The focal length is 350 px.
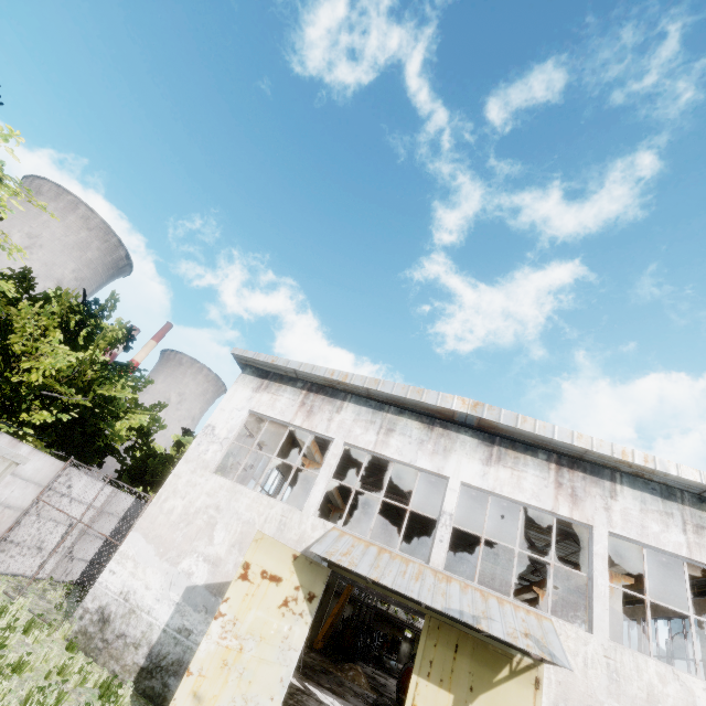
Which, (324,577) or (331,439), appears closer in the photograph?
(324,577)

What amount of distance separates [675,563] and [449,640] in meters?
11.8

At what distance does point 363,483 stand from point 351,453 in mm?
1676

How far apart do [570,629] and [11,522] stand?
17.6 meters

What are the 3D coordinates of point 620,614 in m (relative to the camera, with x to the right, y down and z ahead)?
(9.19, 9.00, 12.12)

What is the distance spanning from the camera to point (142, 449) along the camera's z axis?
1838cm

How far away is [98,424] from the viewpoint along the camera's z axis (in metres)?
16.6

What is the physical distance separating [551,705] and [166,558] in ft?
35.3

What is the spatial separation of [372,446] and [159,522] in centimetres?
741

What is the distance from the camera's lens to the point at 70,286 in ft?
228

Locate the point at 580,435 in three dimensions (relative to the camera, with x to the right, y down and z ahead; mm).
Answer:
(7184, 2592, 11133)

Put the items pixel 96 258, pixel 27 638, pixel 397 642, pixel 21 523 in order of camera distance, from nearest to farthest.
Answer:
pixel 27 638, pixel 21 523, pixel 397 642, pixel 96 258

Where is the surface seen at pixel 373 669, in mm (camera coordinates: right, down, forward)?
(1697, 26286, 29359)

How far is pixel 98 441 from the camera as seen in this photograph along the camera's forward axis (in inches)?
668

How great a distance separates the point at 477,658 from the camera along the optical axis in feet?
28.4

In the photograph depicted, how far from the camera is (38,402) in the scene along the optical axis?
1320 centimetres

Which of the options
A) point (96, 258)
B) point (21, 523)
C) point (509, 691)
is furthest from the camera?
point (96, 258)

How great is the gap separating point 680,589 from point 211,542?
682 inches

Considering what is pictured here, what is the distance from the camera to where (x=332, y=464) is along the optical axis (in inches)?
476

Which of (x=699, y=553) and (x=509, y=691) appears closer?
(x=509, y=691)

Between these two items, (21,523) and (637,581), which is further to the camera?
(637,581)

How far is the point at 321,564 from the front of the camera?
32.7ft

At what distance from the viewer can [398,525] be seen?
94.4ft
